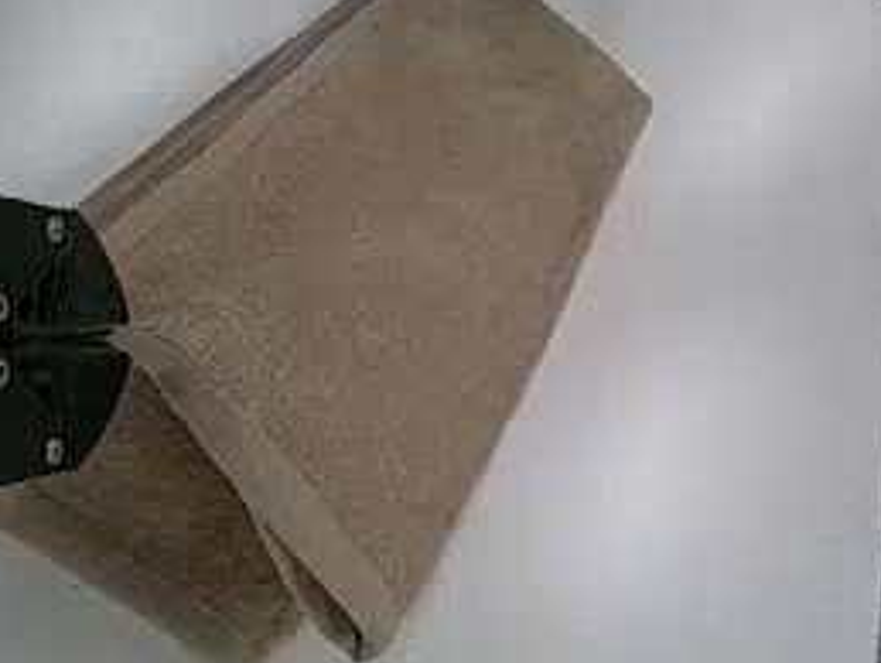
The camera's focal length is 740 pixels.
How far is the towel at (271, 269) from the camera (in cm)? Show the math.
Physical size ≈ 19.2 cm
Endpoints: (105, 186), (520, 394)
Apparent size = √((520 - 105)² + (394 - 186)²) = 464 px
Depth = focal length · physical size / apparent size = 740 · 19.2 / 464 = 30.6 cm
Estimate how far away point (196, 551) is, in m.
0.251
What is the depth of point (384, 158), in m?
0.342
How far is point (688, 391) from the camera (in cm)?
41.4
